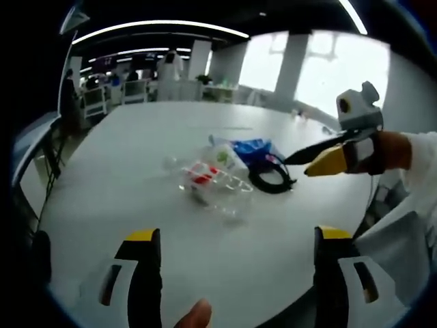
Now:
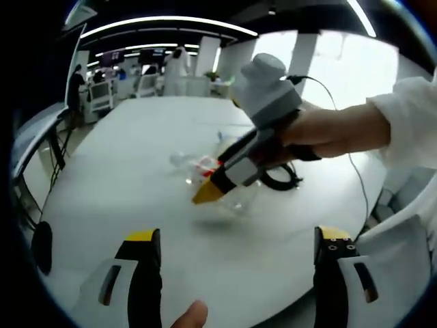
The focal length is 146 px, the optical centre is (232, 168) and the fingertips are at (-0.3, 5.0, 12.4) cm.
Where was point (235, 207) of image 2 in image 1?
[231, 211]
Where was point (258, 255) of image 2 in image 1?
[256, 257]
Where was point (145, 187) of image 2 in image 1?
[139, 193]
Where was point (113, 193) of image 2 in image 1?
[108, 199]
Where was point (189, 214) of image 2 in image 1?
[184, 218]
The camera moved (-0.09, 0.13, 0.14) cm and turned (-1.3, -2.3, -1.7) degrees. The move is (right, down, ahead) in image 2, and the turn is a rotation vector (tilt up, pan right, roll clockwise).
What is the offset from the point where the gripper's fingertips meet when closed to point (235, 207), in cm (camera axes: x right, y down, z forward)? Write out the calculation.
In image 1: (231, 211)
Lens distortion: small
Without the rotation = (231, 211) rotated by (1.3, 2.3, 1.7) degrees = (236, 207)
Parallax in x = 236 - 235 = 1 px, too small to triangulate
Estimated depth ≈ 24.3 cm
Right of the camera ≈ 0.5 cm
Down from the camera ≈ 6.7 cm
Offset = (right, down, depth) - fingertips = (0.5, 6.7, 24.3) - (-0.3, 5.0, 12.4) = (0.8, 1.7, 11.9) cm
Between the fingers? no
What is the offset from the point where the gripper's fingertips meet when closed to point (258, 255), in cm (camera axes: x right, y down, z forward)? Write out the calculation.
In image 1: (256, 257)
Lens distortion: too large to triangulate
Estimated depth ≈ 17.7 cm
Right of the camera ≈ 3.6 cm
Down from the camera ≈ 12.2 cm
Offset = (right, down, depth) - fingertips = (3.6, 12.2, 17.7) - (-0.3, 5.0, 12.4) = (3.9, 7.2, 5.3) cm
Between the fingers? no
